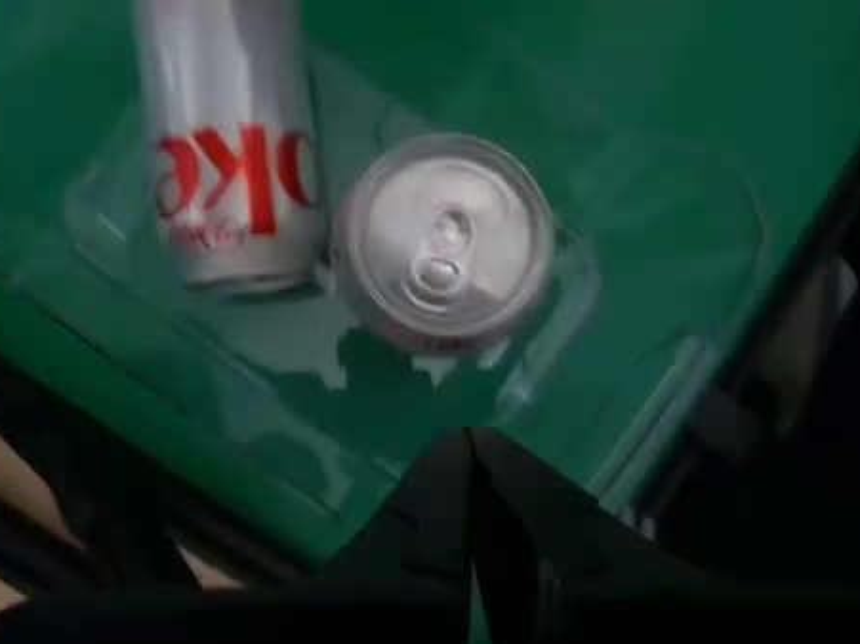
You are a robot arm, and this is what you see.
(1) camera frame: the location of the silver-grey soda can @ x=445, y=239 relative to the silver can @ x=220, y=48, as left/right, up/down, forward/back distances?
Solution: right 0.079 metres, then down 0.081 metres, then back 0.057 metres
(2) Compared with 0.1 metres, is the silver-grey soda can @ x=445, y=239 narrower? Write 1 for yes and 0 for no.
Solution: 1
